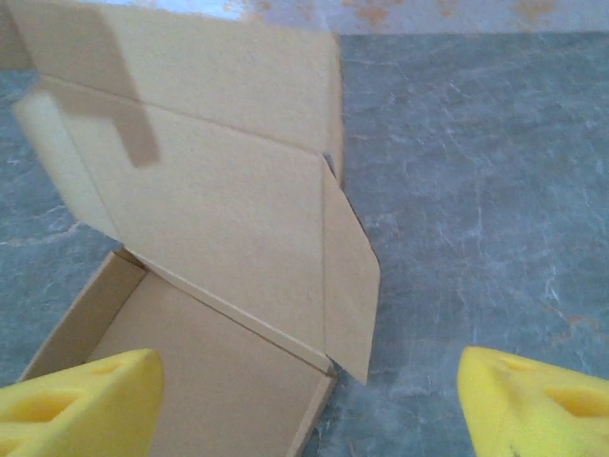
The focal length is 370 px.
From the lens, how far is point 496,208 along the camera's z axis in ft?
0.911

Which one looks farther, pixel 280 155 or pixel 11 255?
pixel 11 255

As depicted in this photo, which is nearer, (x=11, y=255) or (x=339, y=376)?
(x=339, y=376)

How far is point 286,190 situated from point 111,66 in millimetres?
102

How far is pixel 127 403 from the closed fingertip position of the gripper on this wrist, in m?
0.042

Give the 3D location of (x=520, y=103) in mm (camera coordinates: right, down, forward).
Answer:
(178, -103, 311)

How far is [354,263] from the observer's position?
0.160 metres

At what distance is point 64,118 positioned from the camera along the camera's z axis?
222mm

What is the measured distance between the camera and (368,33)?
0.395 m

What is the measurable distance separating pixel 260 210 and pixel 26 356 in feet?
1.002

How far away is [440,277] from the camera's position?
0.267m

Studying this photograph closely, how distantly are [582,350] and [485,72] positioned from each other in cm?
24.0

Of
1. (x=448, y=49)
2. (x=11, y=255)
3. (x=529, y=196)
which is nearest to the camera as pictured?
(x=529, y=196)

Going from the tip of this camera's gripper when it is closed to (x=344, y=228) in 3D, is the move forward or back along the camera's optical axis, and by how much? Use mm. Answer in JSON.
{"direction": "forward", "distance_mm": 59}

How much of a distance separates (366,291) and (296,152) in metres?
0.069

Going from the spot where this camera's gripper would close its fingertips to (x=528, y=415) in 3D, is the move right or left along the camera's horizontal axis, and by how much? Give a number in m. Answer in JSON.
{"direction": "right", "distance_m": 0.039}

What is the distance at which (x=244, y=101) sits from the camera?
5.56 inches

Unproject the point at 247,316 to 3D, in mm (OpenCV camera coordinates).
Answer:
(-42, 64, 260)

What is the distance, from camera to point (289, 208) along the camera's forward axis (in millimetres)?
162

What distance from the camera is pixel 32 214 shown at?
16.17 inches

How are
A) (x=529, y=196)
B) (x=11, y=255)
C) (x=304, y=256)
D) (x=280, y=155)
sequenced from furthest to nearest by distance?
(x=11, y=255) → (x=529, y=196) → (x=304, y=256) → (x=280, y=155)

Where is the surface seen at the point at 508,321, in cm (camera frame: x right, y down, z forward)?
(13.2, 6.3, 24.3)

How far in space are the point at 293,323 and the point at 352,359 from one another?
41 mm

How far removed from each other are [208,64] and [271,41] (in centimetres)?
3.3

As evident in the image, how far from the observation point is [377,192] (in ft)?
1.016

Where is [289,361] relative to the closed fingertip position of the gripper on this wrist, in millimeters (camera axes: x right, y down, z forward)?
(-14, 63, 175)

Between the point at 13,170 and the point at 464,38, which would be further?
the point at 13,170
